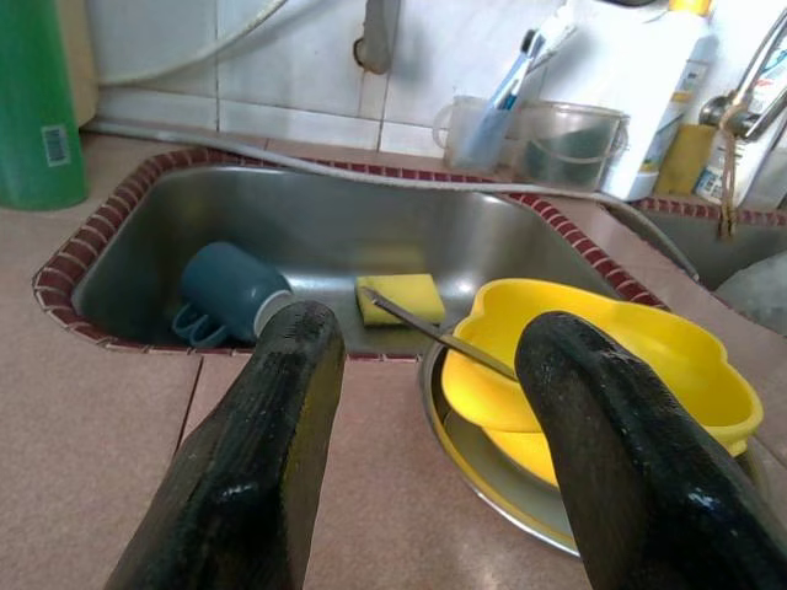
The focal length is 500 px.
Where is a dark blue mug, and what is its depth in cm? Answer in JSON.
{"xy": [234, 291], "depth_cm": 47.6}
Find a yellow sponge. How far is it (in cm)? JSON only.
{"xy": [413, 291], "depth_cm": 59.0}
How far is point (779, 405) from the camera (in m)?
0.294
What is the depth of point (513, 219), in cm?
57.1
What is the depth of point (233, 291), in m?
0.476
